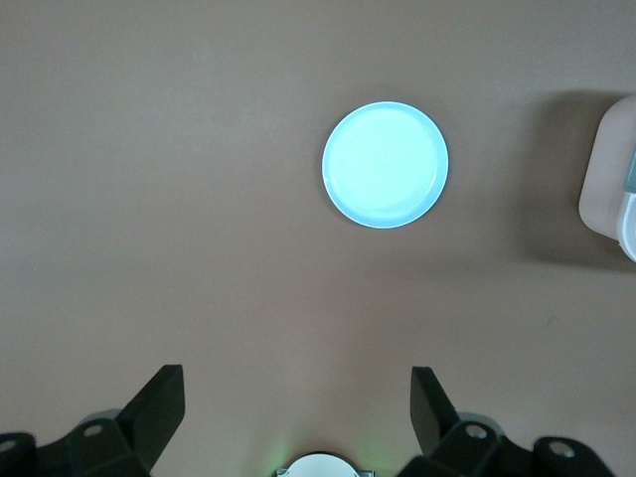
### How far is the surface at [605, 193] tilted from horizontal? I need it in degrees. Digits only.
81

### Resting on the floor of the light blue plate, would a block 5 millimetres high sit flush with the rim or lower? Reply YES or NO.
YES

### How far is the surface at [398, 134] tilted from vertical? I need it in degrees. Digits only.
87

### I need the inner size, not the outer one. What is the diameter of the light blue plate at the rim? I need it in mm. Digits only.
171

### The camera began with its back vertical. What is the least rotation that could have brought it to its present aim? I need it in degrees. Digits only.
77

